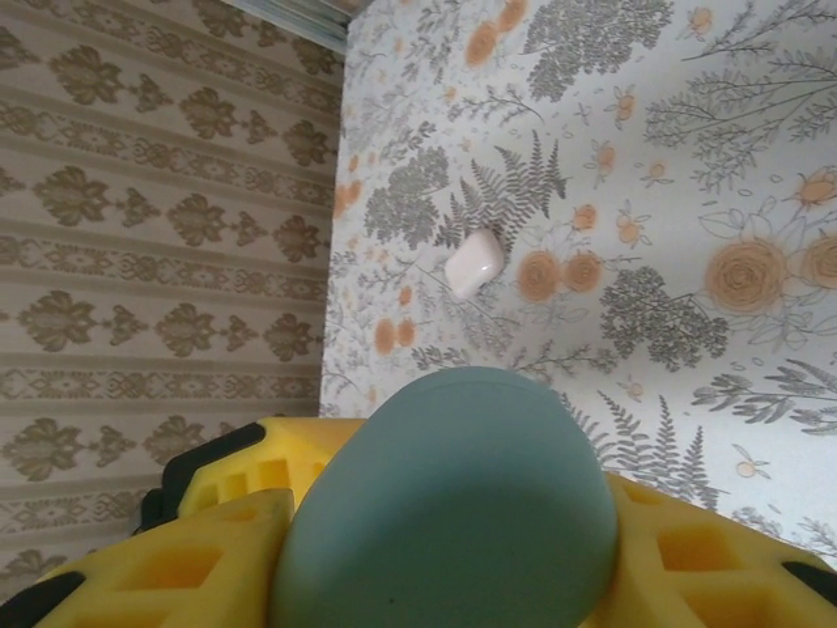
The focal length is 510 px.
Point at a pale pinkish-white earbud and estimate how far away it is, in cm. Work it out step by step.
Position in the image: (474, 262)
Opposite edges: (459, 246), (488, 282)
Apparent size = √((488 − 459)² + (282 − 246)²) = 46 px
Real size ≈ 4.1 cm
Depth = focal length × real size / apparent size = 510 × 4.1 / 46 = 45.5 cm
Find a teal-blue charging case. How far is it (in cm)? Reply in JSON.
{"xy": [451, 504], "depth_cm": 7.1}
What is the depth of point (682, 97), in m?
0.316
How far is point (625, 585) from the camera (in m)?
0.068
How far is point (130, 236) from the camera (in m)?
0.609
